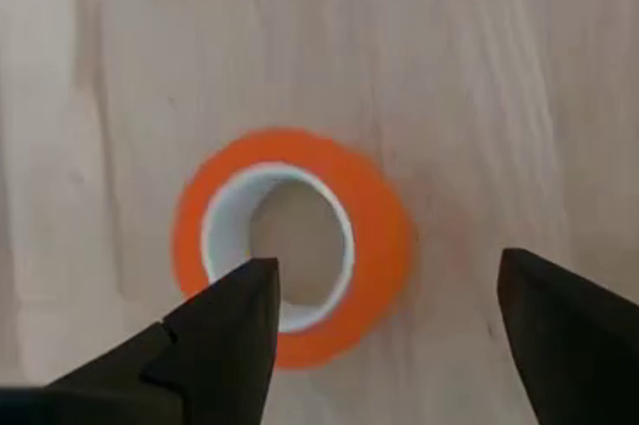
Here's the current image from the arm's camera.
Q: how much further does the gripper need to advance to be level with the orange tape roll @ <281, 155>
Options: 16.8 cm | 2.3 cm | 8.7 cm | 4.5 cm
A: 4.5 cm
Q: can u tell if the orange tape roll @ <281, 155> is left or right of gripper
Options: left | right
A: left
